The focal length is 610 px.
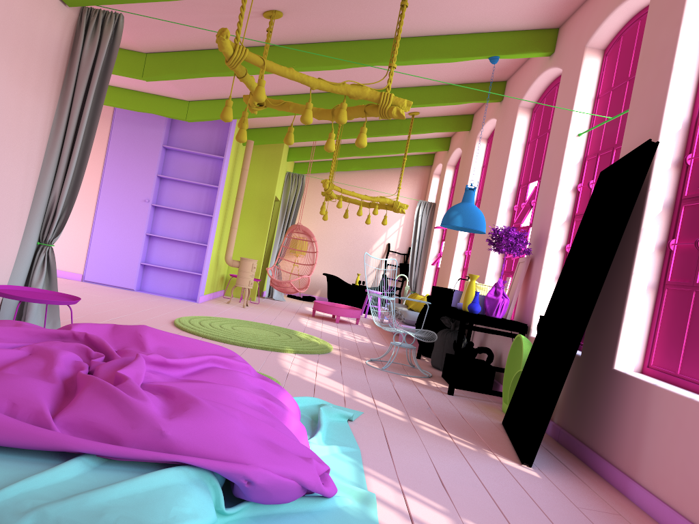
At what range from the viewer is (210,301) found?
10236mm

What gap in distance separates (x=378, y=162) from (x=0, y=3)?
37.3 feet

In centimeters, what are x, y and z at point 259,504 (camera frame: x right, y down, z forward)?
(-37, 96, 246)

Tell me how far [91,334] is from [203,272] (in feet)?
21.5

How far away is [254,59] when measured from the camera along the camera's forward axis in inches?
179

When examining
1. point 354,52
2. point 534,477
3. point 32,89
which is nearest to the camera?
point 534,477

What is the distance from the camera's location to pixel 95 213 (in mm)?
9492

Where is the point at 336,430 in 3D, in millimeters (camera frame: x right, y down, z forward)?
(-86, 1036, 3890)

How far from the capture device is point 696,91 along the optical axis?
163 inches

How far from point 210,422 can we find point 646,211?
10.8 feet

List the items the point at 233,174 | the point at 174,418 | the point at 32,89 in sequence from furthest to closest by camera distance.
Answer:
1. the point at 233,174
2. the point at 32,89
3. the point at 174,418

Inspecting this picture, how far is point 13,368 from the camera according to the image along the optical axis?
2495 mm

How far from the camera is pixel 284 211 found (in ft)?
42.9

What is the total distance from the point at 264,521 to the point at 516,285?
14.8 feet

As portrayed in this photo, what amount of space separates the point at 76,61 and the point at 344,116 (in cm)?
225

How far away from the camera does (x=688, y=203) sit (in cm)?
400

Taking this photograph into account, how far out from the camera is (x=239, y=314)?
920cm

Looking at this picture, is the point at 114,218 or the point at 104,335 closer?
the point at 104,335

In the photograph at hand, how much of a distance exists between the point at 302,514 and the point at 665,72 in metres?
3.78

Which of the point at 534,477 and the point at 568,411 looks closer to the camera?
the point at 534,477

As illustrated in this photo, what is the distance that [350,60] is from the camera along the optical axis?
6.76 metres

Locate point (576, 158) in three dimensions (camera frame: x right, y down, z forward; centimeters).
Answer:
(222, -108, 592)
